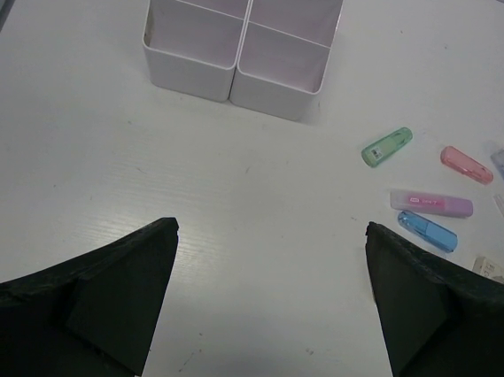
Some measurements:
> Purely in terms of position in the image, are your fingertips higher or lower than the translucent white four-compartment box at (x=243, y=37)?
lower
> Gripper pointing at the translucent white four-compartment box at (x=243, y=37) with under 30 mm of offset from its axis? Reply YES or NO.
NO
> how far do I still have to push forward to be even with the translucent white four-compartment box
261 mm
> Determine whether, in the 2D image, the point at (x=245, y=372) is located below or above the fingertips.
below
